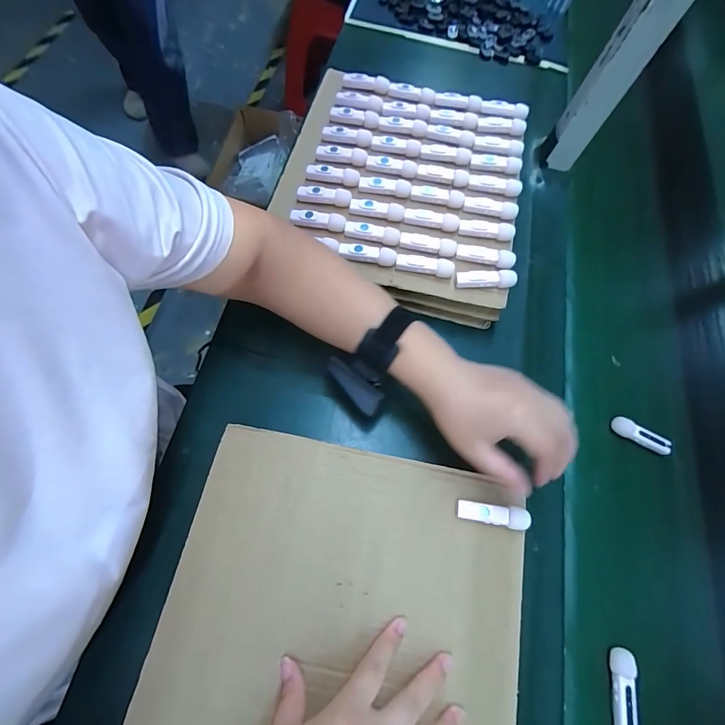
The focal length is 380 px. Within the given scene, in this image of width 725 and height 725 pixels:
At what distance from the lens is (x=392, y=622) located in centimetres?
31.3

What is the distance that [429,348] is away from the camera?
0.333 metres

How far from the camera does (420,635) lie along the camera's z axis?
12.43 inches

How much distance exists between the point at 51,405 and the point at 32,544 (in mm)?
80

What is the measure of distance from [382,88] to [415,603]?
63.3 cm

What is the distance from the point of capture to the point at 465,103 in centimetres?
52.7

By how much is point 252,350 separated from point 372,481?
0.641ft

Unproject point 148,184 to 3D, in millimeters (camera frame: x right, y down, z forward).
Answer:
(-139, -116, 246)

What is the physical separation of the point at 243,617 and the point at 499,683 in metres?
0.215

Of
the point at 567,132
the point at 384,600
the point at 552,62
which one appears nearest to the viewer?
the point at 384,600

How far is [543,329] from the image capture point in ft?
1.521

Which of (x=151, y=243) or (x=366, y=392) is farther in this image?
(x=366, y=392)

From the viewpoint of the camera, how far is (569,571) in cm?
37.4

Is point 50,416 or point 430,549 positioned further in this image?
point 430,549

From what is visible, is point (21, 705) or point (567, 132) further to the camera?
point (567, 132)

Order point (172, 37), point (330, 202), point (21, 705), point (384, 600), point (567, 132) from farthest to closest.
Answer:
point (172, 37) → point (567, 132) → point (330, 202) → point (384, 600) → point (21, 705)

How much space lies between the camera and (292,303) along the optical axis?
34.5 centimetres

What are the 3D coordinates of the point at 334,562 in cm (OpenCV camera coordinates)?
(-2.5, 17.8, 33.5)

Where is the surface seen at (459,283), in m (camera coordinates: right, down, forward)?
(0.107, -0.088, 0.418)

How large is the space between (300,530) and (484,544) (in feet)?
0.551

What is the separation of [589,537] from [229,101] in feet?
6.412

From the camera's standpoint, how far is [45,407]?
22.1 cm

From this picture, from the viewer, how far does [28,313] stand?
20.1 cm
